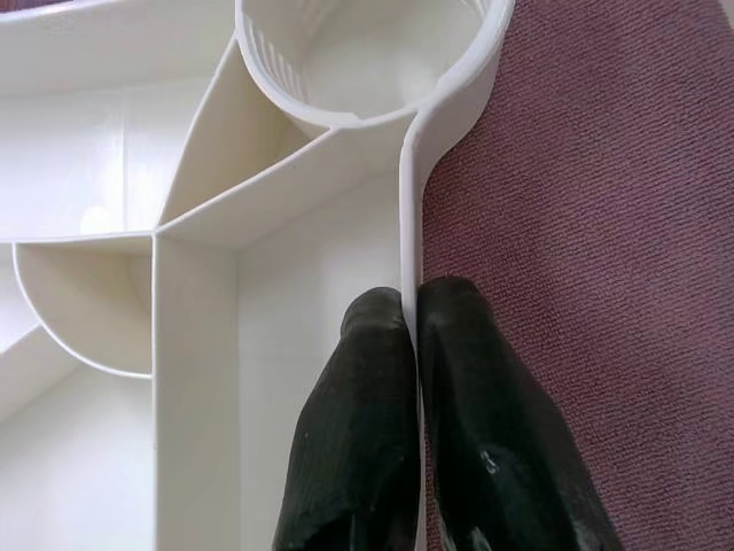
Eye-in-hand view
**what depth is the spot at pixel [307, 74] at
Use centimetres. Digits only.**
13.7

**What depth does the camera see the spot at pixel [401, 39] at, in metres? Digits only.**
0.134

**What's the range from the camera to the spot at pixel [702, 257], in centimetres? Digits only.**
10.0

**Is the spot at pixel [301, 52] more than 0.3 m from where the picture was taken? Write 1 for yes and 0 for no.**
0

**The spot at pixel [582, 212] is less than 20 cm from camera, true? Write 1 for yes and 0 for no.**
1

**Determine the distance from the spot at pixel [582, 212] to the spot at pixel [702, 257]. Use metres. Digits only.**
0.026

